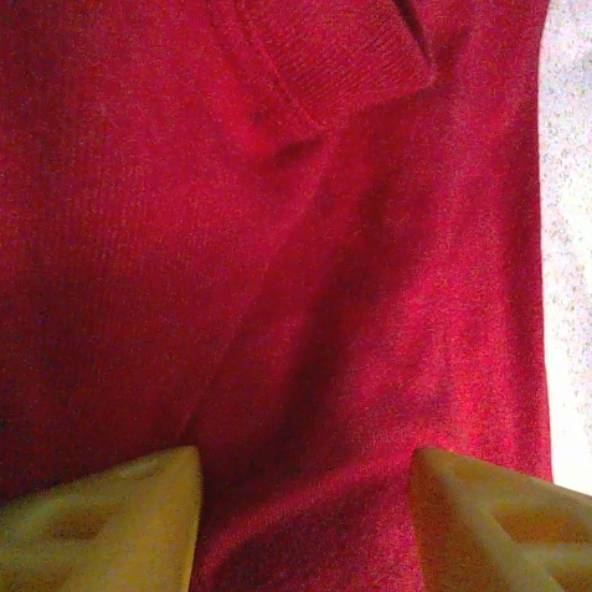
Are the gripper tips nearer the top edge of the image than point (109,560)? yes
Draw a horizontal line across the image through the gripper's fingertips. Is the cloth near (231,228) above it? yes
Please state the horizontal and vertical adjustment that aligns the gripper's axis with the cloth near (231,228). left: 0.017 m, up: 0.037 m
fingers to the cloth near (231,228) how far 0.054 m
